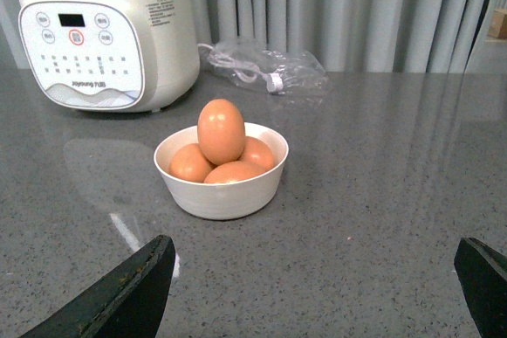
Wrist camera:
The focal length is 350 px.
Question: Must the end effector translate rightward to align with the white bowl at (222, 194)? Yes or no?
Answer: no

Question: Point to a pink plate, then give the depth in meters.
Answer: not in the image

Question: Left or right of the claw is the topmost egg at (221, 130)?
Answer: left

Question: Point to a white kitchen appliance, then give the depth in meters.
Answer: (105, 34), 0.412 meters

